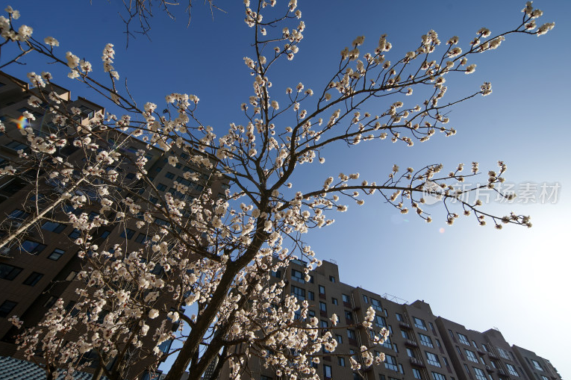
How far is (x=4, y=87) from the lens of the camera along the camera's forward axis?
31304 millimetres

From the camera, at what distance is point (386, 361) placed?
95.8 ft

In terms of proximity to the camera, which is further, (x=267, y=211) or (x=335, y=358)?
(x=335, y=358)

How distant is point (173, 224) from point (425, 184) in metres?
5.28

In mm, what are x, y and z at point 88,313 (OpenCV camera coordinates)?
(-15712, 9901, 19944)

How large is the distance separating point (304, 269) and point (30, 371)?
21.1m

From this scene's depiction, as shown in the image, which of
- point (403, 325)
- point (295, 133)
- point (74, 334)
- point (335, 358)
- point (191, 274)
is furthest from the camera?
point (403, 325)

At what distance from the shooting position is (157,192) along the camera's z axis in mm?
4532

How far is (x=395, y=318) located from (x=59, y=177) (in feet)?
133

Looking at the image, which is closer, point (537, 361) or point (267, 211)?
point (267, 211)

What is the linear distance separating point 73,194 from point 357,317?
112 feet

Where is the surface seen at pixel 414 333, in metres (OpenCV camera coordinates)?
(18.13, 20.13, 34.26)

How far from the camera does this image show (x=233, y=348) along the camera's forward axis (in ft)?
81.6

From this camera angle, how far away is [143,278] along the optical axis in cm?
511

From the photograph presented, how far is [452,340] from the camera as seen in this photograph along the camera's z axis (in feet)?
126

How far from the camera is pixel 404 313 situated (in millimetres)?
36624

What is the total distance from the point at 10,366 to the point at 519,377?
213ft

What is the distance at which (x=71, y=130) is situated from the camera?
2136 cm

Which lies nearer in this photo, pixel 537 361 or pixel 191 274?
pixel 191 274

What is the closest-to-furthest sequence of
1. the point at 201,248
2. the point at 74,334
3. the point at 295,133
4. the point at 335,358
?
1. the point at 201,248
2. the point at 295,133
3. the point at 74,334
4. the point at 335,358

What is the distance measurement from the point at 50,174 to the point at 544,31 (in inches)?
411

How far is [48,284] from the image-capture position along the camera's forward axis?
22.5m

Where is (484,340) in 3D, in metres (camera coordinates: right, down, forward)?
(35.01, 26.50, 42.64)
